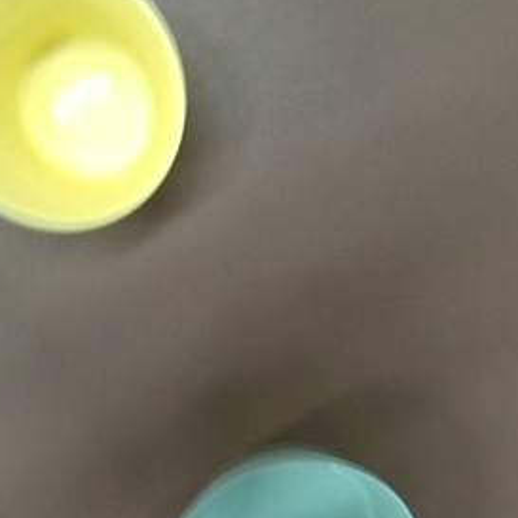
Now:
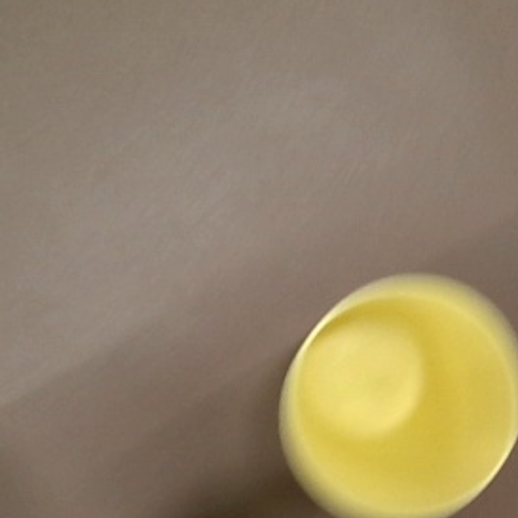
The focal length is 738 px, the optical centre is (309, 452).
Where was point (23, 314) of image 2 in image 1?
out of view
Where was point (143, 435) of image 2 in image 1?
out of view
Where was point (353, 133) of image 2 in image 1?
out of view
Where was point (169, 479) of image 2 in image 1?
out of view
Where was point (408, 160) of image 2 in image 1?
out of view
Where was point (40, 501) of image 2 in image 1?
out of view
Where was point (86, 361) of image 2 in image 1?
out of view
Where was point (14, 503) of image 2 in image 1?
out of view
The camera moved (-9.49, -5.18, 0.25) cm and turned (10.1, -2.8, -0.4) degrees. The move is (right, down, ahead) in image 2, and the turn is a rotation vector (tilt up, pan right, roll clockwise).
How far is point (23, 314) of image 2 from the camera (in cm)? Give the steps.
In image 1: out of view, so can't triangulate
Depth: about 29.0 cm
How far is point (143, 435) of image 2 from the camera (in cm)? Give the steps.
In image 1: out of view, so can't triangulate
Depth: about 30.6 cm
